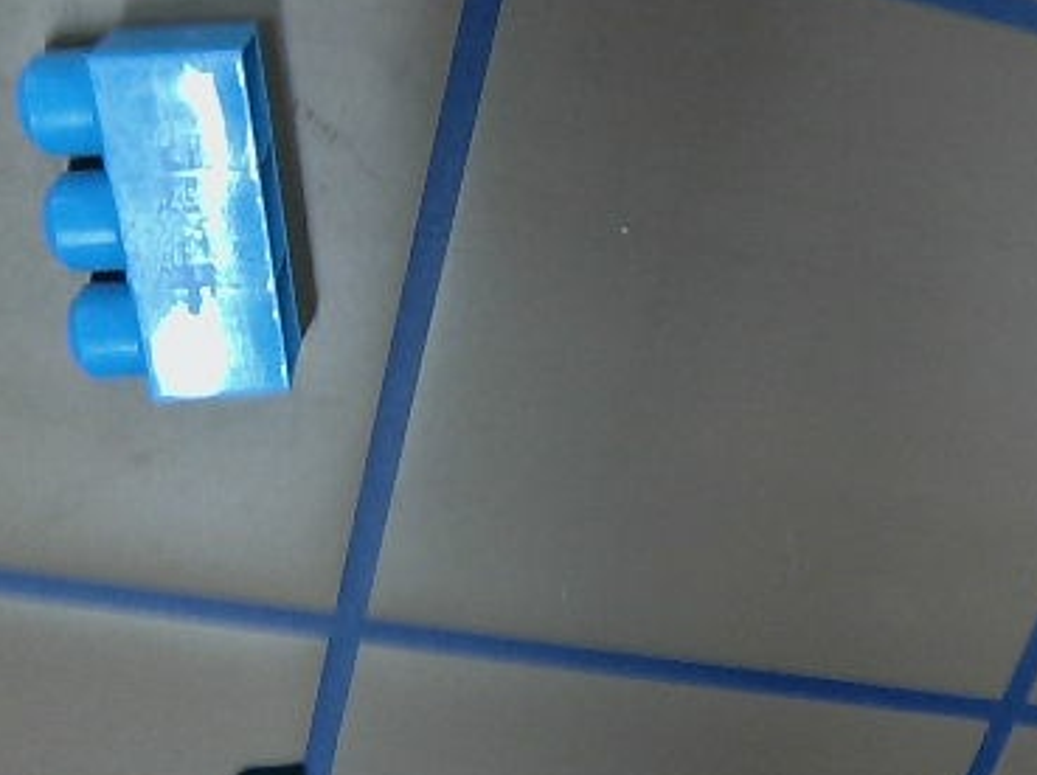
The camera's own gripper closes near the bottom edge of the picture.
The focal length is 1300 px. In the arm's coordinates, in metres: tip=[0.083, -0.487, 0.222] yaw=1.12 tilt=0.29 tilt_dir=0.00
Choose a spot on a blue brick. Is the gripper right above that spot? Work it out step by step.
Blue brick: pixel (189, 209)
Going straight down, the gripper lands at: (553, 216)
Error right in the image ≈ -0.095 m
Error up in the image ≈ 0.019 m
Image right, in the arm's axes = (cos(yaw), sin(yaw)) = (cos(1.12), sin(1.12)) = (0.436, 0.900)
Image up, in the arm's axes = (-sin(yaw), cos(yaw)) = (-0.900, 0.436)
Move = error right * image right + error up * image up = -0.095 * (0.436, 0.900) + 0.019 * (-0.900, 0.436) = (-0.059, -0.077) m
Target = tip + move = (0.083, -0.487) + (-0.059, -0.077) = (0.024, -0.564) m
Distance to move = sqrt((-0.059)^2 + (-0.077)^2) = 0.097 m
Lined up (within 0.02 m)? 0.097 >= 0.02, so no
